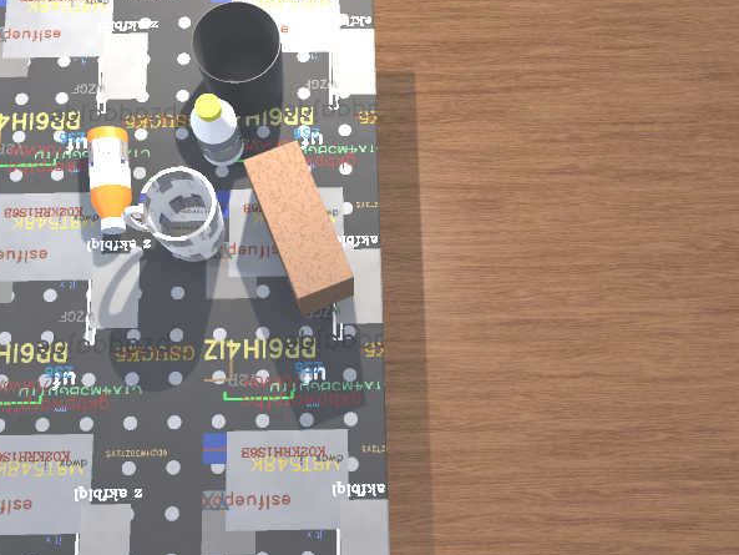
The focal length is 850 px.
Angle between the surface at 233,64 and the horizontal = 0 degrees
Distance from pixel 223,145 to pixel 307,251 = 18 cm
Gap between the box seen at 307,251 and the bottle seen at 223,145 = 4 cm
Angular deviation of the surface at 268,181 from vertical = 90 degrees
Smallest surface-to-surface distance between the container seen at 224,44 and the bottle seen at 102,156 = 12 cm
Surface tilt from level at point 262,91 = 87 degrees
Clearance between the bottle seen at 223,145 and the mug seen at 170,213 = 5 cm
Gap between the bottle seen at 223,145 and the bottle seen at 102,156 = 9 cm
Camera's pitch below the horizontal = 77 degrees
